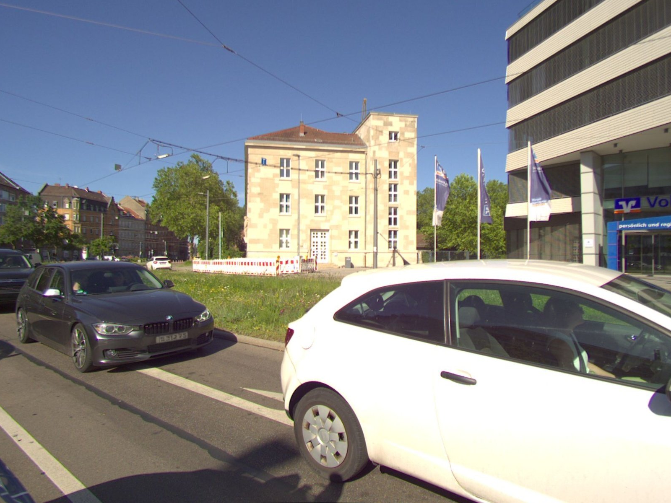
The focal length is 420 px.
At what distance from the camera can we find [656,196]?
28253 millimetres

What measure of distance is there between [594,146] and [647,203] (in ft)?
17.3

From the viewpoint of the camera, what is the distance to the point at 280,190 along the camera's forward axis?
41.9 m

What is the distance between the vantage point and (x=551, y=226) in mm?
34655

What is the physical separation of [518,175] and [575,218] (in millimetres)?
5518

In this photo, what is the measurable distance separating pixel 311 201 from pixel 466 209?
119ft

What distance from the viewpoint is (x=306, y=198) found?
42465 millimetres

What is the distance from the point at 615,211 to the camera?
29.6 metres

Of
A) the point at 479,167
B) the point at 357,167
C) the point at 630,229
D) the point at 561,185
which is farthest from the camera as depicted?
the point at 357,167

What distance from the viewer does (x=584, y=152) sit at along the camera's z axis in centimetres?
2903

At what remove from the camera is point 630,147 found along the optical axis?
92.3ft

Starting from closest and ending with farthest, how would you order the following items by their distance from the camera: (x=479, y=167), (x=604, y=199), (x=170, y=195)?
(x=479, y=167)
(x=604, y=199)
(x=170, y=195)

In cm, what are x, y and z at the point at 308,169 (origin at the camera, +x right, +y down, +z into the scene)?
(-278, -818, 4253)

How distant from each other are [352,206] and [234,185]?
32.1m

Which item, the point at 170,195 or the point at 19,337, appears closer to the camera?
the point at 19,337

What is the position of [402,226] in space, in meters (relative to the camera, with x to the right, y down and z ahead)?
(6.75, -2.47, 42.99)

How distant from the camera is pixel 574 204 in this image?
31639 millimetres

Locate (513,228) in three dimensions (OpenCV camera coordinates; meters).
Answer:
(16.10, -2.04, 38.74)

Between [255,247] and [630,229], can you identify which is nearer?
[630,229]

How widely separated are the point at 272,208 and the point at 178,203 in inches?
1157

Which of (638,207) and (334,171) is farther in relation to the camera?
(334,171)

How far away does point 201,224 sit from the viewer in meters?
62.9

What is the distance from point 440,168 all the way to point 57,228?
6924 centimetres
